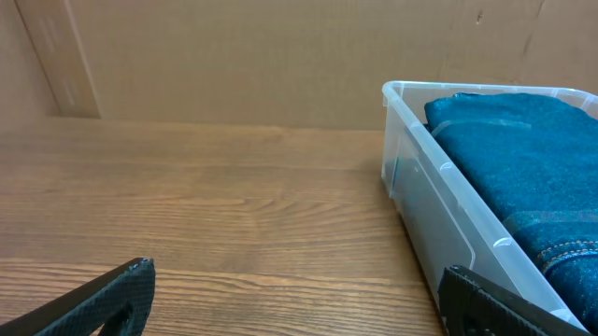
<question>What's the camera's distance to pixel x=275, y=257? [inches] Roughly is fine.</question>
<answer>13</answer>
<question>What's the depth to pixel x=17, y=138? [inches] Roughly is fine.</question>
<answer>21</answer>
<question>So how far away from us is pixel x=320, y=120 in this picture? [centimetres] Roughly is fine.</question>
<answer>61</answer>
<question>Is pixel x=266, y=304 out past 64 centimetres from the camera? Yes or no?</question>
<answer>no</answer>
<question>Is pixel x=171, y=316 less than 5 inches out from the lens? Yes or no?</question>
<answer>no</answer>
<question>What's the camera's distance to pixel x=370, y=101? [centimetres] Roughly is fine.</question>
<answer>59</answer>
